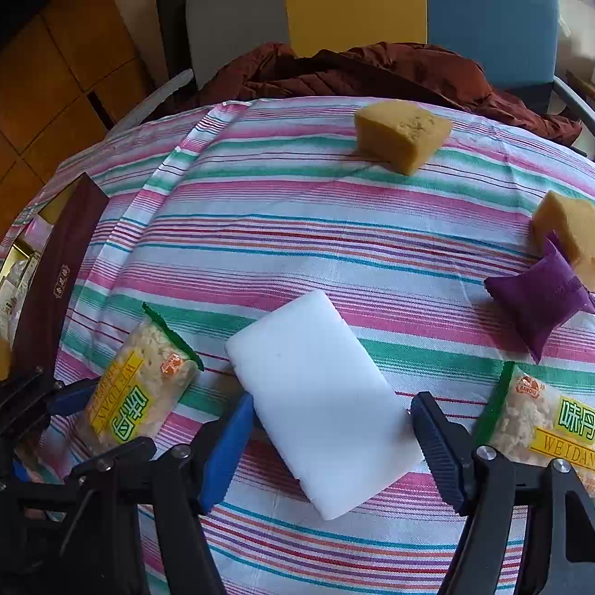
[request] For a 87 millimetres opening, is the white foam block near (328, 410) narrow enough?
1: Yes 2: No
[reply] 1
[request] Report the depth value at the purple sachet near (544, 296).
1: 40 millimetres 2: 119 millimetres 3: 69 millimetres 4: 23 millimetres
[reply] 2
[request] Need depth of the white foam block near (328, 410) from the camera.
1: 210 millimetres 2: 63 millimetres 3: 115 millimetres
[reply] 3
